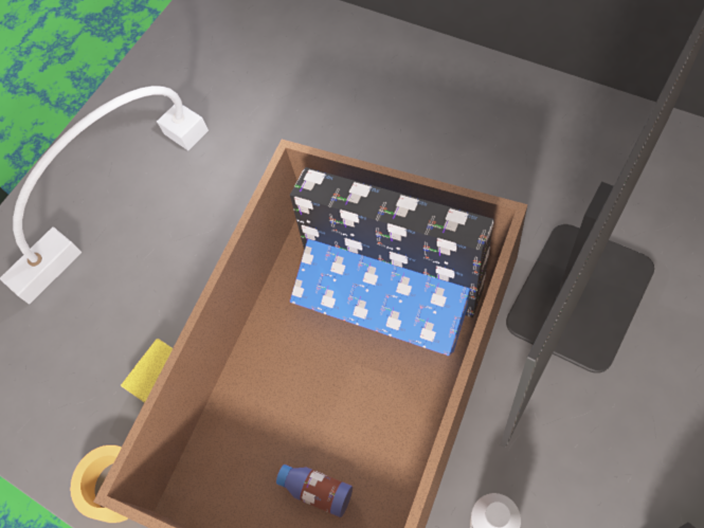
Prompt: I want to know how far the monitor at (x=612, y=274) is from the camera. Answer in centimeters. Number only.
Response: 113.3

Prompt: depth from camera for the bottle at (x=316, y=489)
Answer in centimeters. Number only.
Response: 100.4

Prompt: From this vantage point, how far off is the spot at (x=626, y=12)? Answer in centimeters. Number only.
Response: 114.7

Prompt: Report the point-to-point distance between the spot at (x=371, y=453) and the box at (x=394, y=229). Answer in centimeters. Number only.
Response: 34.2

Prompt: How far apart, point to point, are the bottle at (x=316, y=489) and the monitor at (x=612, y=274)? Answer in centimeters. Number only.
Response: 57.2

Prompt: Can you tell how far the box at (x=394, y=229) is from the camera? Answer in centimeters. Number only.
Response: 100.5

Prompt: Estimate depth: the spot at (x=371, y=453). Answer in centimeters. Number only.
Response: 106.2

